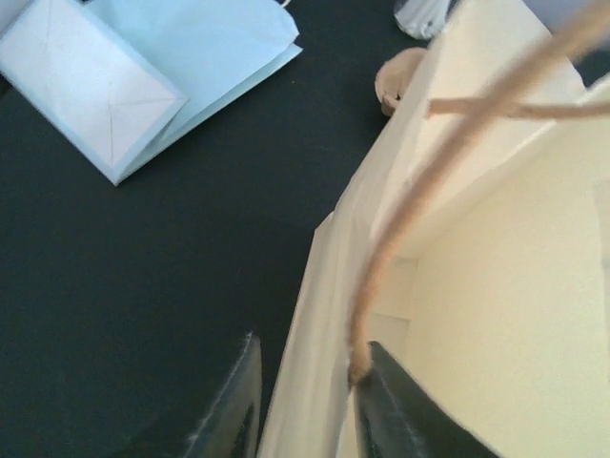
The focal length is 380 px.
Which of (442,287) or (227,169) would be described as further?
(227,169)

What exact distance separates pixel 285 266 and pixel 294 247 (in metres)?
0.021

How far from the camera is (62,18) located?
1.229ft

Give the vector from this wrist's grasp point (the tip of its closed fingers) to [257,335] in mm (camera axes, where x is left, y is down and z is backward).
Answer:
(43, 59, -236)

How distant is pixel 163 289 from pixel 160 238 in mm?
49

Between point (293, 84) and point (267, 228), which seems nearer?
point (267, 228)

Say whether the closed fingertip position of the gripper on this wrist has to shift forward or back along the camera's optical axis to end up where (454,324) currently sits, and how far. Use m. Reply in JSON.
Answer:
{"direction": "forward", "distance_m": 0.187}

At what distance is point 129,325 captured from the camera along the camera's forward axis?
318 mm

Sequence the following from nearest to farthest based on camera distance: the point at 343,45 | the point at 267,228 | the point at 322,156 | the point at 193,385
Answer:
1. the point at 193,385
2. the point at 267,228
3. the point at 322,156
4. the point at 343,45

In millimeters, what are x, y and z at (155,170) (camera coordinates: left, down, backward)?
(150, -61, -372)

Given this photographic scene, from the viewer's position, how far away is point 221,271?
13.64 inches

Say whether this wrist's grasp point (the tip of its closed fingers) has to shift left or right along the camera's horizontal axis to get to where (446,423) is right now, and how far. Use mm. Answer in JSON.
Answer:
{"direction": "right", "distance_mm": 20}

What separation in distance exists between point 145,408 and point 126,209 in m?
0.177

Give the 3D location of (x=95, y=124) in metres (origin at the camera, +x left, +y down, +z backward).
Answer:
(0.204, -0.103, -0.360)

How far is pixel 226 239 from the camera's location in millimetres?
358

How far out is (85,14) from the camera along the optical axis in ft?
1.226

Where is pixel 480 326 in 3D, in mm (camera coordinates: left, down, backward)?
(-117, 64, -249)

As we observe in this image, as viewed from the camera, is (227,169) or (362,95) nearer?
(227,169)

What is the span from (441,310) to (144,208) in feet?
0.931

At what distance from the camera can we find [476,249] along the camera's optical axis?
0.912 feet

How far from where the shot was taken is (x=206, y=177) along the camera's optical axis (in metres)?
0.378

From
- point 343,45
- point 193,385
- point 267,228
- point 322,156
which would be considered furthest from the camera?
point 343,45

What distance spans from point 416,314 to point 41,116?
1.370ft

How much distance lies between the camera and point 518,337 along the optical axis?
212mm

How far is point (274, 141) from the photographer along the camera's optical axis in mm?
405

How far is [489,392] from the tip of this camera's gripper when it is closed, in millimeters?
177

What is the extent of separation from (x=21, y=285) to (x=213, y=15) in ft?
1.101
